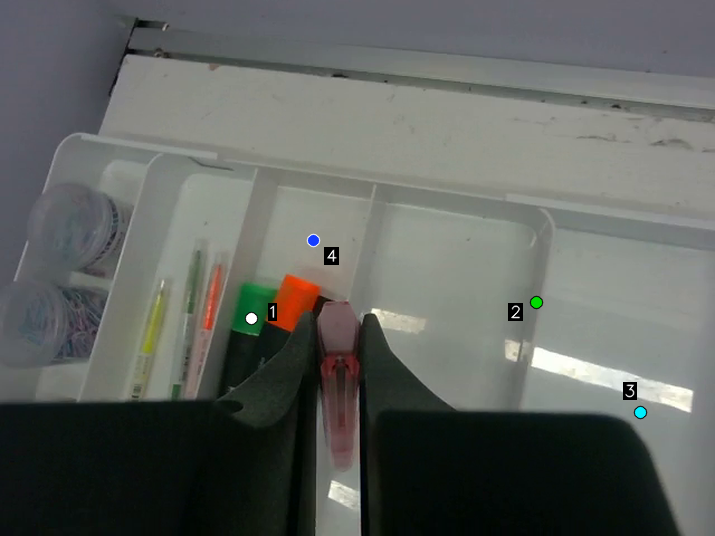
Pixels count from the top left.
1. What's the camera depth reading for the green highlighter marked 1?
28.0 centimetres
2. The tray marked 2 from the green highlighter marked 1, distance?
17.3 centimetres
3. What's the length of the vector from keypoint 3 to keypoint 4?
21.7 centimetres
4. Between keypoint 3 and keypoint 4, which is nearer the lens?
keypoint 3
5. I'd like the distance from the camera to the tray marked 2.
24.0 centimetres
